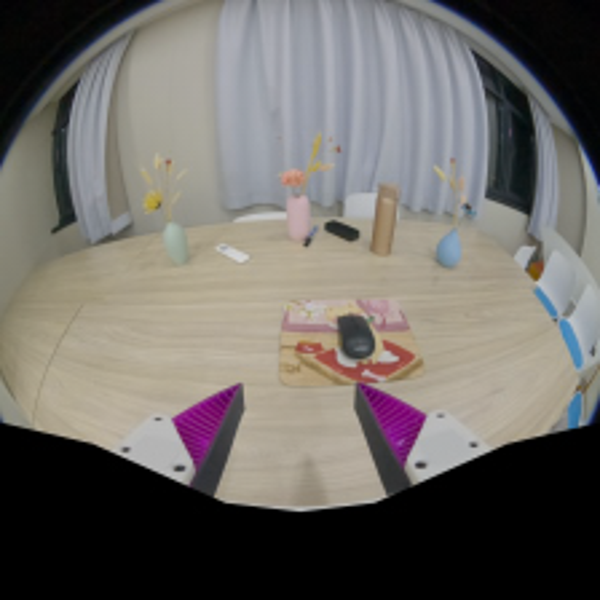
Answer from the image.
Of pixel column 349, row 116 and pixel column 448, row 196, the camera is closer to pixel column 349, row 116.
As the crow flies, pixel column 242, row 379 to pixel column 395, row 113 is 136.9 centimeters.
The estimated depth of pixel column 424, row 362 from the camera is 37.6 centimeters.
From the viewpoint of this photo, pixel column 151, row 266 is 64.8 centimeters away.
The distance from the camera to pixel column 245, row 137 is 95.8 centimeters.
